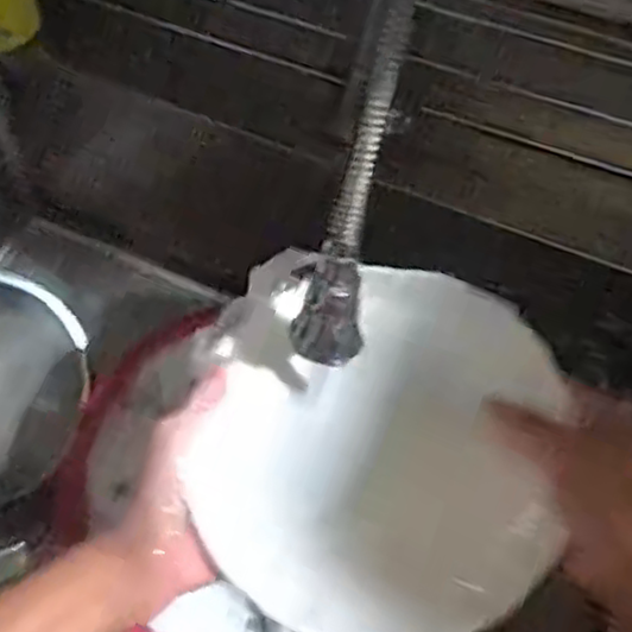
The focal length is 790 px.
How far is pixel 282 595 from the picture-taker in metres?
0.444

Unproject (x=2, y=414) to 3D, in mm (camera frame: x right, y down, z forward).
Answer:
(-322, 101, 799)

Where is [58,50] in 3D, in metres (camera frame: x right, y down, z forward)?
(-0.239, -0.248, 0.691)

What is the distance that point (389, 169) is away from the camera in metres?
0.645

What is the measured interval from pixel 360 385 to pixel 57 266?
462 mm

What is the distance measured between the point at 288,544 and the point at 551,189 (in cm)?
33.8

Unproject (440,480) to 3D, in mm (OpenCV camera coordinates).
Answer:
(63, 85, 454)

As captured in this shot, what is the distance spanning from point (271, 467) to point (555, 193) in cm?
31.3

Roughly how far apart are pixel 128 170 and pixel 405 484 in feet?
1.585

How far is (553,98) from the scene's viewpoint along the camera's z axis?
594mm

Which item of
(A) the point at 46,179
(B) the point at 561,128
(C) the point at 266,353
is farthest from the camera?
(A) the point at 46,179

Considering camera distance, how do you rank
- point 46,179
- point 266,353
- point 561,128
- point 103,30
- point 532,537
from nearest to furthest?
point 532,537 → point 266,353 → point 561,128 → point 103,30 → point 46,179

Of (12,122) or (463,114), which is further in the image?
(12,122)

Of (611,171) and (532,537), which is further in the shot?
(611,171)

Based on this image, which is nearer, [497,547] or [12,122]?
[497,547]

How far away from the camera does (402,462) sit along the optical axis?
46.4cm

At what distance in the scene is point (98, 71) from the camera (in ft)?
2.383

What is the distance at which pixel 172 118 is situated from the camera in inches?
30.79

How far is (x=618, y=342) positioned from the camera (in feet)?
2.061

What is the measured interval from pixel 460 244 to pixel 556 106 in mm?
129

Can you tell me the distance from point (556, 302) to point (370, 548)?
28.7 centimetres

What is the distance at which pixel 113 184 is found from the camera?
2.637 ft

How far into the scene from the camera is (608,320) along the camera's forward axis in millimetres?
631
